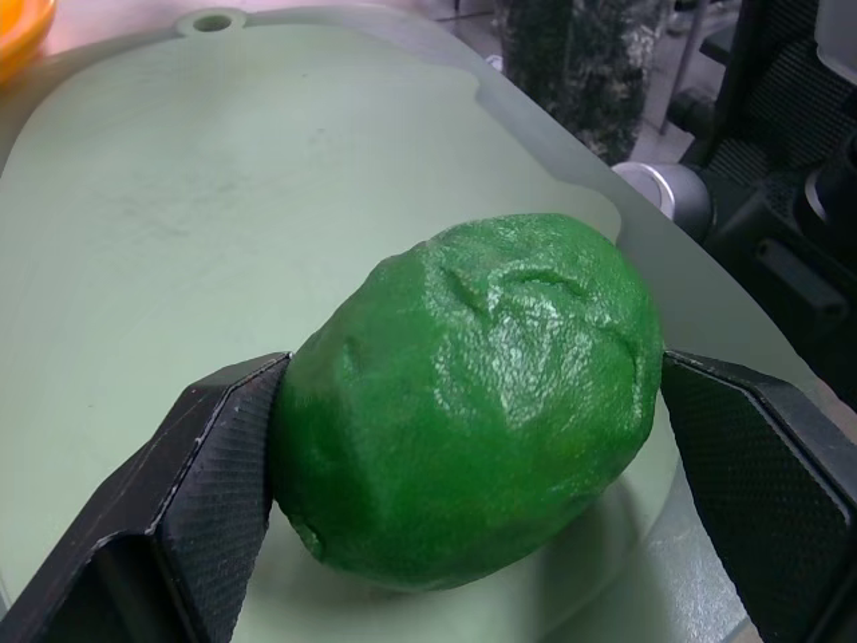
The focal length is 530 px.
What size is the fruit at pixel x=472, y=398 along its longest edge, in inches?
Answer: 2.7 inches
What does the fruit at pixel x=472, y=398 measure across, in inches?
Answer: 1.9 inches
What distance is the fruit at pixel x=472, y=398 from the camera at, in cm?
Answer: 6.9 centimetres
